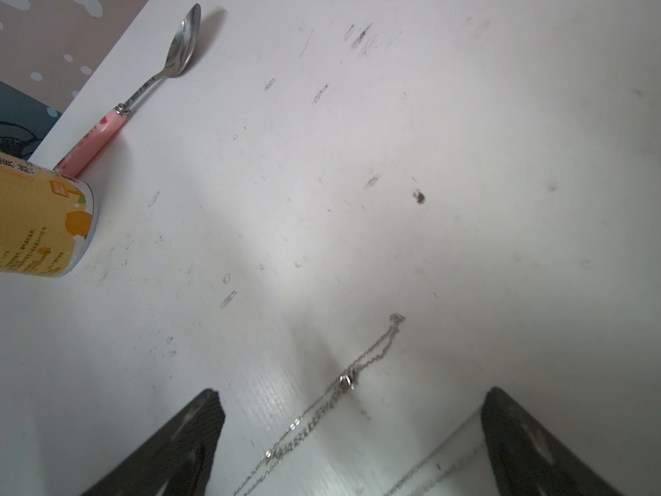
how far ahead of the gripper tips is the yellow fruit-printed can @ (22, 219) along its axis
(Unit: centimetres) Roughly is fine.
Approx. 10 centimetres
Does the yellow fruit-printed can @ (22, 219) appear on the left or right relative to the tool tip?
Left
on the wrist cam picture how far up or down is the yellow fruit-printed can @ (22, 219) from where the fingers aim
(Unit: centimetres) Roughly is fine.
Up by 2 centimetres
